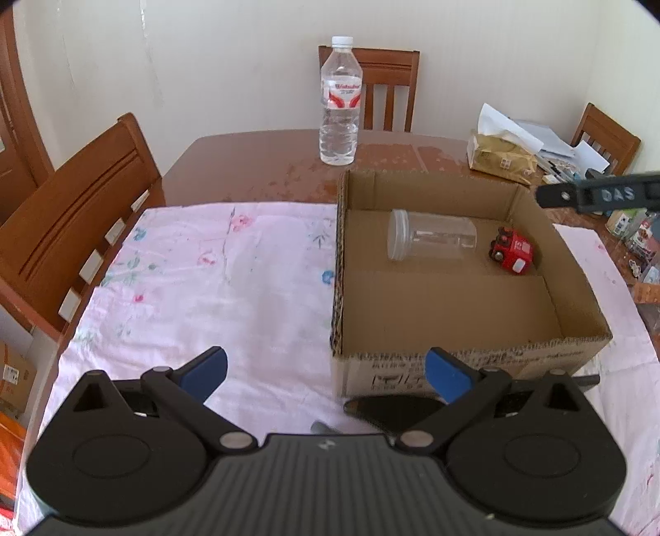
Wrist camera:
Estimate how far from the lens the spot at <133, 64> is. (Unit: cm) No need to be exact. ~92 cm.
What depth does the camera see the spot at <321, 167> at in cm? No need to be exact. ~50 cm.
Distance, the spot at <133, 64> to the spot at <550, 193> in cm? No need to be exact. ~155 cm.
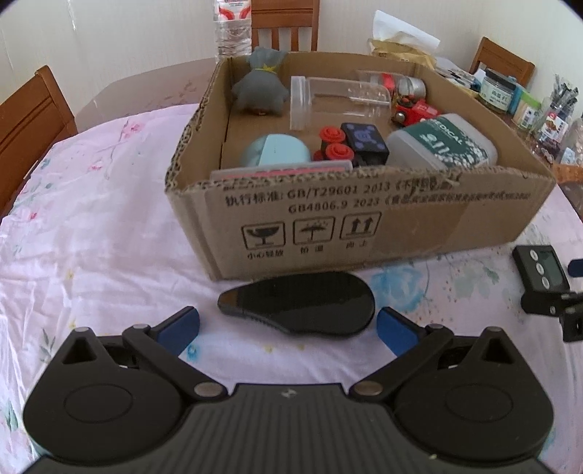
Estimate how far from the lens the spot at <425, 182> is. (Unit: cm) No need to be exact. ~11 cm.
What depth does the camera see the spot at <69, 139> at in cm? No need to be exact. ~29 cm.
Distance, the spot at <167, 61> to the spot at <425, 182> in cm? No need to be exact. ~131 cm.
